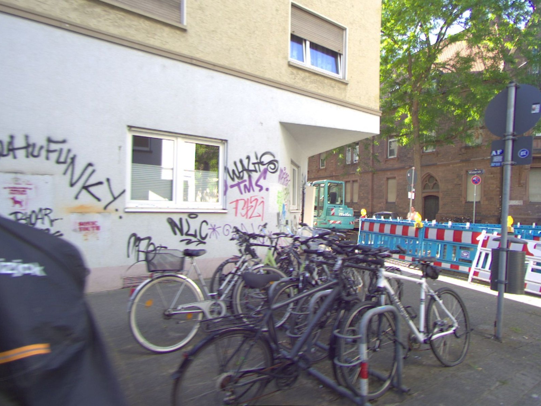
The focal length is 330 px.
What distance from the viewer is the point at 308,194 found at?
10.9 metres

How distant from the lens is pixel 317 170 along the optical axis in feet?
119

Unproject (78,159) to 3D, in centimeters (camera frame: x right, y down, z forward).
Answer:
(-294, -64, 513)

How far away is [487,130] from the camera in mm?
3991

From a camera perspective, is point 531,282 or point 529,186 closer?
point 531,282

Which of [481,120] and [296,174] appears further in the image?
[296,174]

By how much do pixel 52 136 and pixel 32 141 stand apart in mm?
254

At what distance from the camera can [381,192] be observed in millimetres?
28156

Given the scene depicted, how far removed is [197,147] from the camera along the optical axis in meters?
10.4

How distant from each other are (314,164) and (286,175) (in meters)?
28.4

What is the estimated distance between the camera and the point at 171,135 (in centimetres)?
610

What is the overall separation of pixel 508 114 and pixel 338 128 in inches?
201

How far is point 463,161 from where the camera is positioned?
22106 mm

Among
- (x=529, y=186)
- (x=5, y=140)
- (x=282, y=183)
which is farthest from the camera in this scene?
(x=529, y=186)

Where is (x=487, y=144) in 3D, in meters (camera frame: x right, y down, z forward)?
(2.61, -0.67, 3.97)

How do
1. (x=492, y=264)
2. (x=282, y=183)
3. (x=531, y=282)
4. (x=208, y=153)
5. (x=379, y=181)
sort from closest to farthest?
(x=492, y=264) → (x=531, y=282) → (x=282, y=183) → (x=208, y=153) → (x=379, y=181)

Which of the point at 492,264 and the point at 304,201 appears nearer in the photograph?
the point at 492,264

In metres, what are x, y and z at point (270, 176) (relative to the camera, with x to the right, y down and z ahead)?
(0.00, -0.55, 7.15)

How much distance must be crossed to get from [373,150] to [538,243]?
950 inches

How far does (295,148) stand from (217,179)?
4.02 metres

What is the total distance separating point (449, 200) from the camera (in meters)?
23.0

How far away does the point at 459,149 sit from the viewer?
878 inches

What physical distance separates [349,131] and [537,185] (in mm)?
17309
